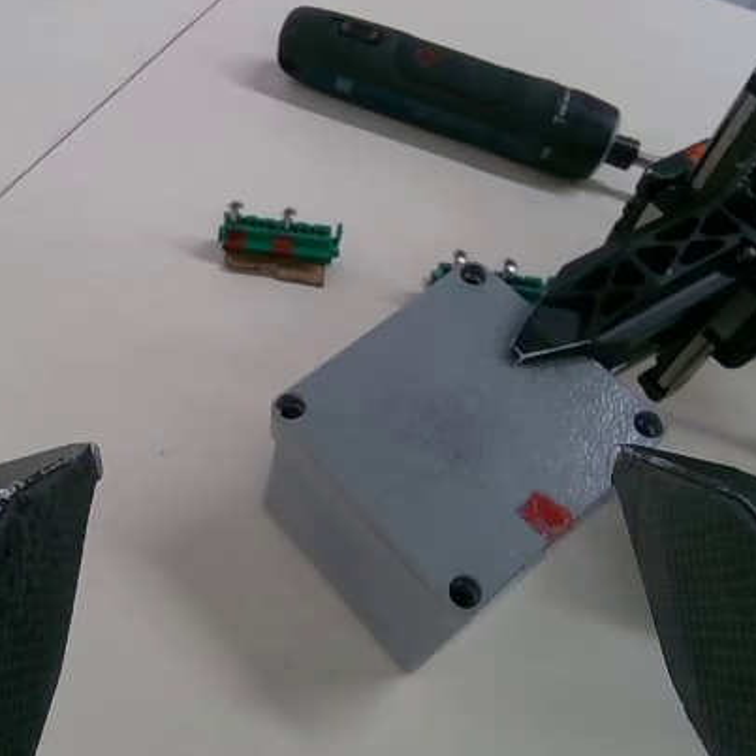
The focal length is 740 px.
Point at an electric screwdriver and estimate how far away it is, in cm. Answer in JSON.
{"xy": [446, 93], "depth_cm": 36.0}
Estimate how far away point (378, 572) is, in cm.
18.6
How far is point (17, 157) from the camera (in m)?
0.324
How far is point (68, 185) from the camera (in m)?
0.317
